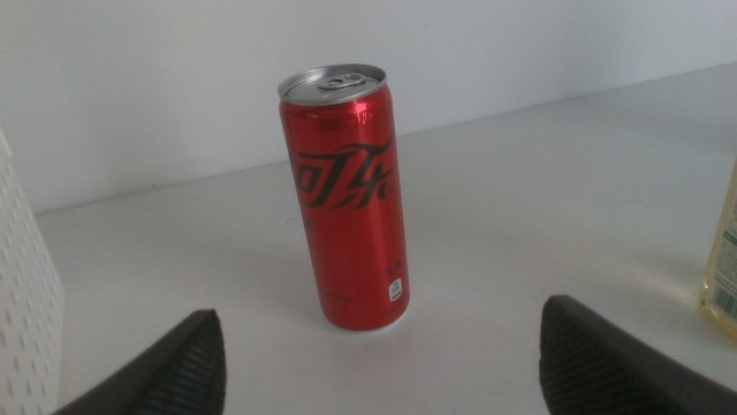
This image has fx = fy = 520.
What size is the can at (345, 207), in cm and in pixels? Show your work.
Physical size ~ 15.1 cm
Edges: (331, 65), (358, 331)
Size in the image = sqrt((358 - 331)**2 + (331 - 65)**2) = 267 px
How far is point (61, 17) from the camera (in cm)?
42.7
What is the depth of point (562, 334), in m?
0.105
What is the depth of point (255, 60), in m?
0.486
